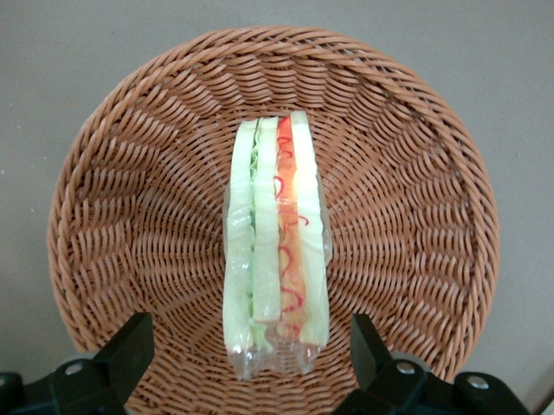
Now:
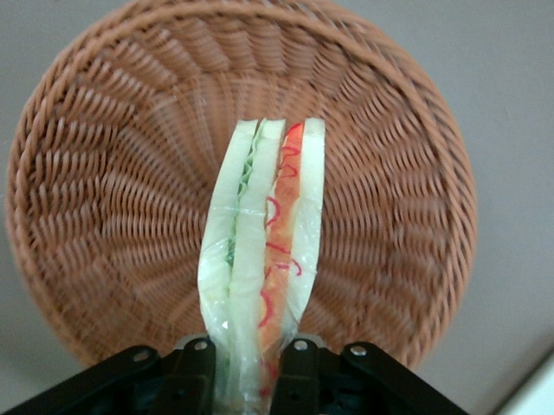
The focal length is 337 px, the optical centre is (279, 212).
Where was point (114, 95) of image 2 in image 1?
[163, 120]
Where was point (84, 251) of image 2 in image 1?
[114, 267]
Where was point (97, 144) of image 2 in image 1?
[139, 164]
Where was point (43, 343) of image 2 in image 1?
[54, 365]
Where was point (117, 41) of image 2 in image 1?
[178, 72]
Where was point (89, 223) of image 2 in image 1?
[122, 240]
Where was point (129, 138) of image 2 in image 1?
[169, 160]
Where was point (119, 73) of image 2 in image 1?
[173, 100]
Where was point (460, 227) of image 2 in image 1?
[485, 255]
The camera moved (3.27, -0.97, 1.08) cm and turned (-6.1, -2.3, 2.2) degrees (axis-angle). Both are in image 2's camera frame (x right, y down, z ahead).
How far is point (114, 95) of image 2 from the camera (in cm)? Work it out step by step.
Match in image 1: (163, 120)
Lens distortion: small
With the camera's turn undone = (163, 120) rotated by (6.1, 2.3, -2.2) degrees = (170, 86)
Parallax in x = 170 - 114 = 56 px
Pixels from centre = 170 - 279 = -109 px
Depth = (focal length × move right - pixels from centre × move ahead) / parallax = (337 × 3.27 - (-109) × 1.08) / 56 = (1101.99 - (-117.72)) / 56 = 1219.71 / 56 = 21.8 cm
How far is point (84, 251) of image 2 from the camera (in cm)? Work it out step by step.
Match in image 1: (114, 267)
Lens distortion: small
With the camera's turn undone = (114, 267) rotated by (6.1, 2.3, -2.2) degrees = (134, 236)
Parallax in x = 134 - 84 = 50 px
Pixels from centre = 134 - 279 = -145 px
Depth = (focal length × move right - pixels from centre × move ahead) / parallax = (337 × 3.27 - (-145) × 1.08) / 50 = (1101.99 - (-156.6)) / 50 = 1258.59 / 50 = 25.2 cm
